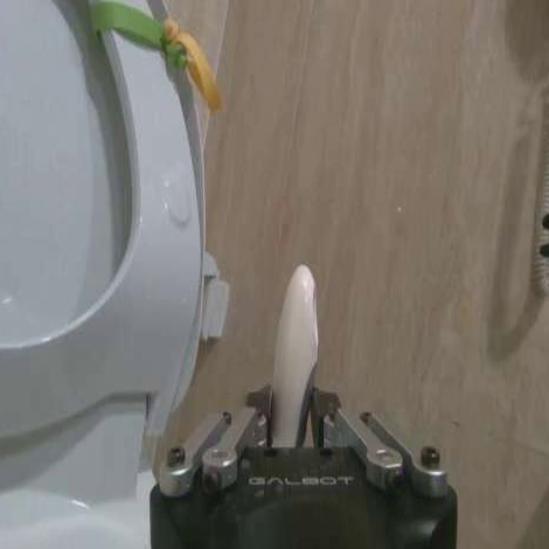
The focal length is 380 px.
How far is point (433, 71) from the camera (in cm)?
61.6
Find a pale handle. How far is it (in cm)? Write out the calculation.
Location: (297, 339)
Opposite edges: (275, 354), (317, 359)
Span in pixels = √((317 − 275)² + (359 − 354)²) = 42 px
Physical span ≈ 2.2 cm
Depth = focal length × physical span / span in pixels = 380 × 2.2 / 42 = 19.9 cm
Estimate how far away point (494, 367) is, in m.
0.52
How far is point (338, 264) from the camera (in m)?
0.68
